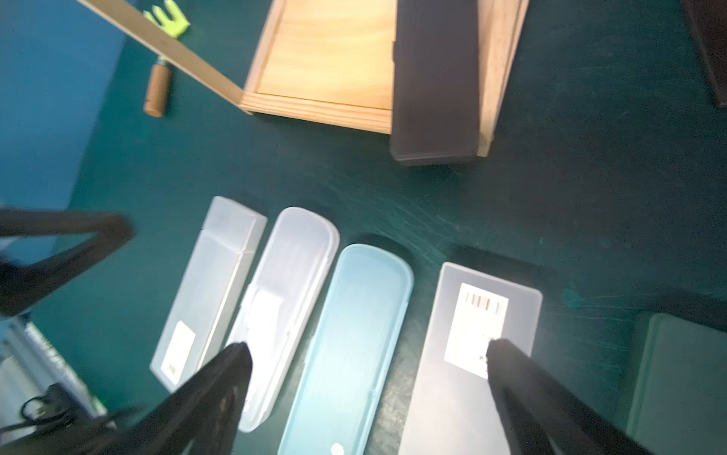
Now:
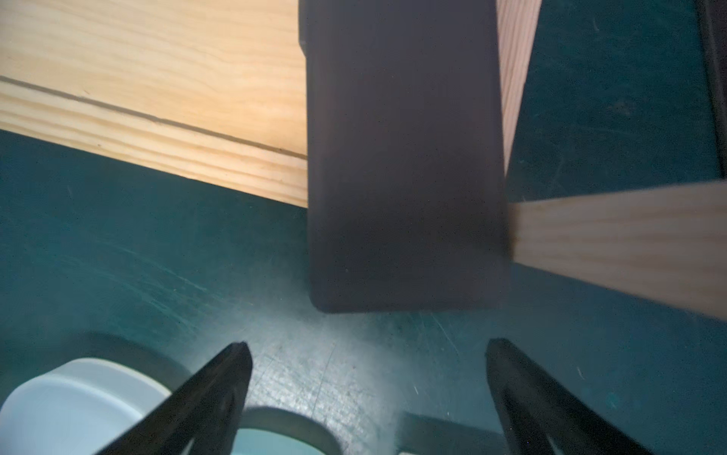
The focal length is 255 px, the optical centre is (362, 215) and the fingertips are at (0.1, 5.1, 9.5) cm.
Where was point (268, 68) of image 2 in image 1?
[381, 74]
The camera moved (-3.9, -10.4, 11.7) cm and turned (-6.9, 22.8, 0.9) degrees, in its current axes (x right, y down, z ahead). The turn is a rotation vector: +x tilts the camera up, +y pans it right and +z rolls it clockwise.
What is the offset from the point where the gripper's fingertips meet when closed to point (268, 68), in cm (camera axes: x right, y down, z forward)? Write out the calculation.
Match in image 1: (381, 74)
Lens distortion: small, but non-square pixels can throw off triangulation
Depth ≈ 11.9 cm
Right of the camera ≈ -4.4 cm
Down from the camera ≈ -6.4 cm
From the fingertips = (right, down, depth) - fingertips = (-4.4, -6.4, 11.9) - (0.1, 5.1, 9.5) = (-4.5, -11.5, 2.4) cm
Between the fingers? no
